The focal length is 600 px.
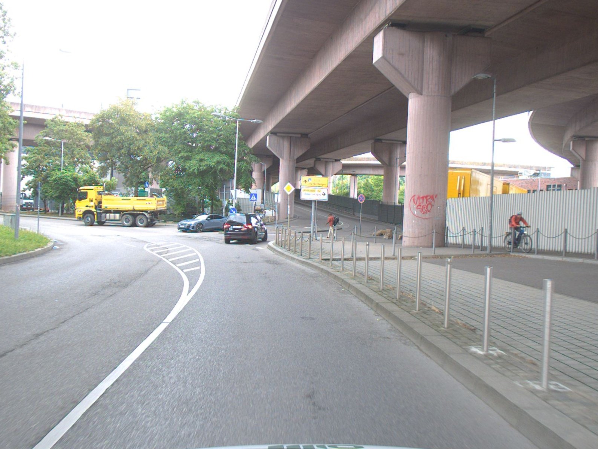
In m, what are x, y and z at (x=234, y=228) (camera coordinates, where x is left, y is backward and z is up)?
(3.70, -34.44, -0.20)

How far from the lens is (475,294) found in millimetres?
12493

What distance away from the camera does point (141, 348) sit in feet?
23.6

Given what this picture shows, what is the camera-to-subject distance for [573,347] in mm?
7454

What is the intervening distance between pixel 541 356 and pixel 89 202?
51.8 m

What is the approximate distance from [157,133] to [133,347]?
57.0 meters

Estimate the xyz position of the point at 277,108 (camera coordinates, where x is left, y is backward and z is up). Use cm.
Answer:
(241, -6743, 1234)

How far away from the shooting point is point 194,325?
883 centimetres

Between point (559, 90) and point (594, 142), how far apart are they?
76.7 ft

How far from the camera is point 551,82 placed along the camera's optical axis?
4032 centimetres

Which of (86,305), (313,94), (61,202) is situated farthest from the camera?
(61,202)

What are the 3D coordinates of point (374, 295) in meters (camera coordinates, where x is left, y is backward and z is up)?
(-1.46, -11.78, -1.31)

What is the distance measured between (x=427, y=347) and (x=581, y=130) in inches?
2351

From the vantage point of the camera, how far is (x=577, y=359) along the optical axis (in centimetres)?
683

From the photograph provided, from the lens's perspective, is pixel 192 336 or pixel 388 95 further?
pixel 388 95

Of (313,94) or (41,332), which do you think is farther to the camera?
(313,94)

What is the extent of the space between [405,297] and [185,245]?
72.8 ft

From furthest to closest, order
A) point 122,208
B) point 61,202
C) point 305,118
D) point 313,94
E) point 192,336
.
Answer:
point 61,202 > point 305,118 > point 122,208 > point 313,94 > point 192,336

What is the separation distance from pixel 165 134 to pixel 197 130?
390 centimetres

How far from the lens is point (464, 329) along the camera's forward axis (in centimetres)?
806

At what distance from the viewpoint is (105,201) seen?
53677mm

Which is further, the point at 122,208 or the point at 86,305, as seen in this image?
the point at 122,208

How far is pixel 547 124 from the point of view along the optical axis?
71524 mm
